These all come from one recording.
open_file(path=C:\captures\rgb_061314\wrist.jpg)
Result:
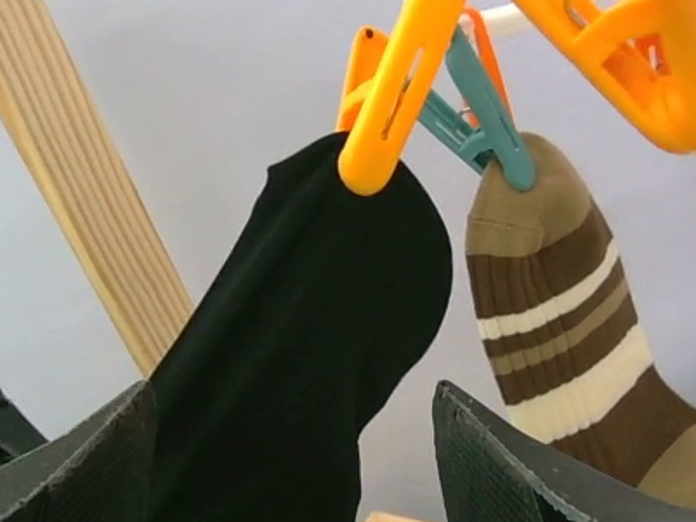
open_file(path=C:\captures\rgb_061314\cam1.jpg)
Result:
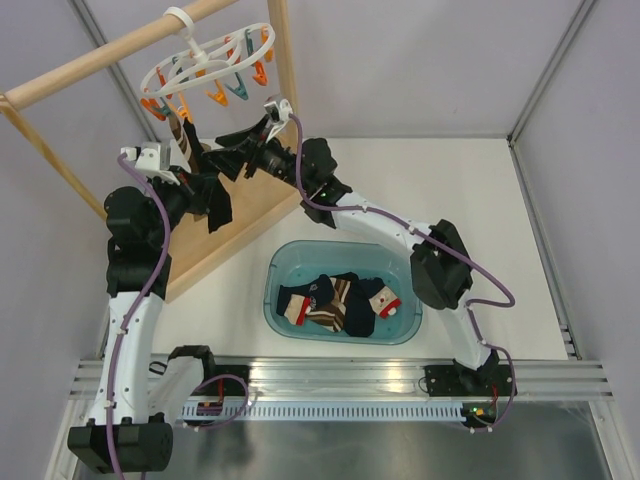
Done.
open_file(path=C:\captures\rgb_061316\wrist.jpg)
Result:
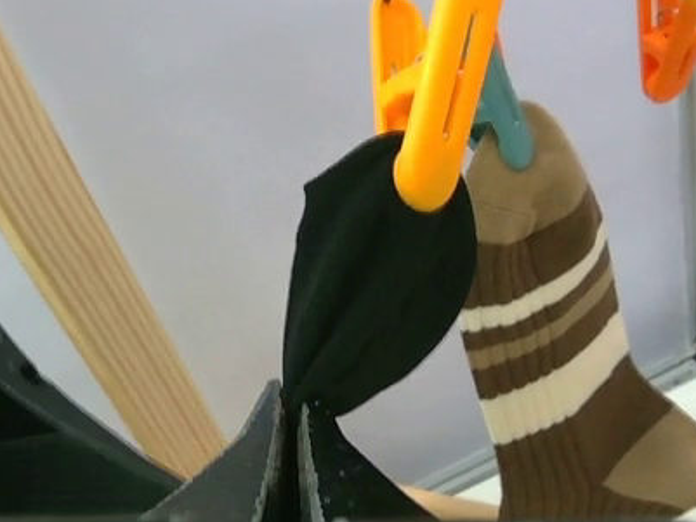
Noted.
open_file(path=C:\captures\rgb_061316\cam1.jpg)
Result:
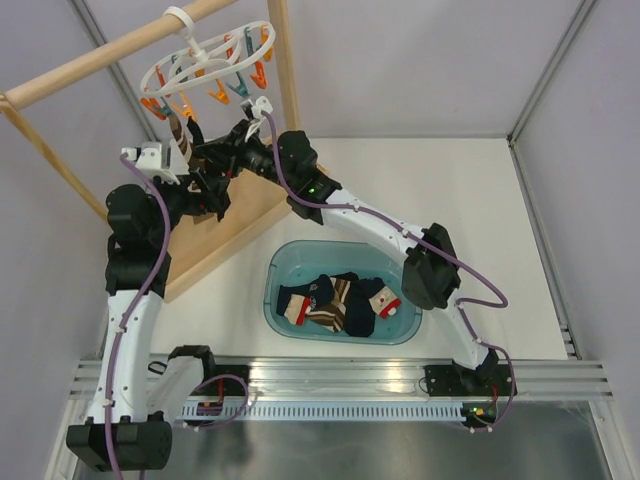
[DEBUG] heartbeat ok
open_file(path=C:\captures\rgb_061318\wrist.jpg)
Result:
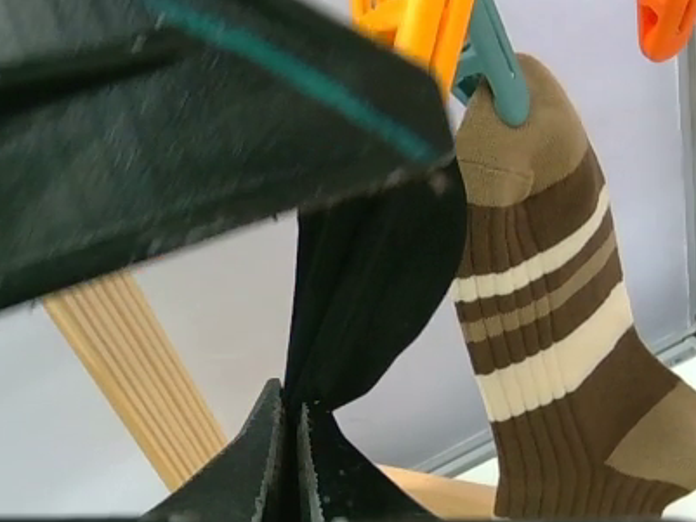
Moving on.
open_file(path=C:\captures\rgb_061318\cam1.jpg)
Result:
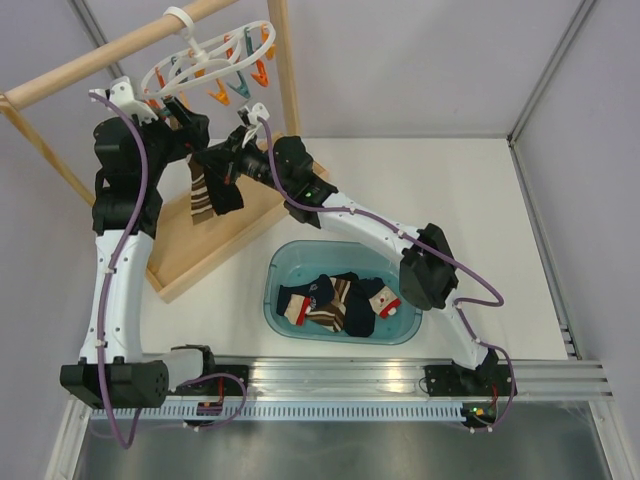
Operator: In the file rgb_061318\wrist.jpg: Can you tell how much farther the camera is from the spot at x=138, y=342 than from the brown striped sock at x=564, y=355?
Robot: 0.112 m
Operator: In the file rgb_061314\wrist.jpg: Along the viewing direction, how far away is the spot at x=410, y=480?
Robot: 0.628 m
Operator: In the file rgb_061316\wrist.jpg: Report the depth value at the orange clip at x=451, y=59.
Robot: 0.132 m
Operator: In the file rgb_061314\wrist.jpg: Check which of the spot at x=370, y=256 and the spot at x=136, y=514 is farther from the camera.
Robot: the spot at x=370, y=256
